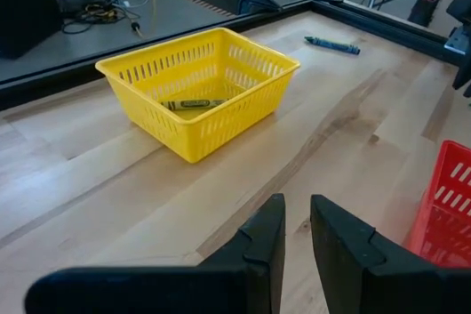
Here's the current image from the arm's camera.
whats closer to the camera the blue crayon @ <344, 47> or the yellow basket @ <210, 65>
yellow basket
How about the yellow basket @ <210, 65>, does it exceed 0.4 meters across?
nope
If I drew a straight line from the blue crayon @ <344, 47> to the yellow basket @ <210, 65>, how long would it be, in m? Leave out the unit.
0.252
